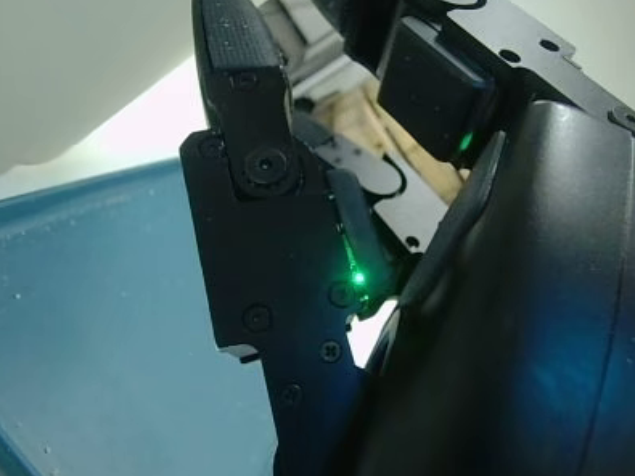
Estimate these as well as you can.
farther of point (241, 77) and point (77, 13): point (77, 13)
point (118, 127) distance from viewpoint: 29.5 cm
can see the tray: true
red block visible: false
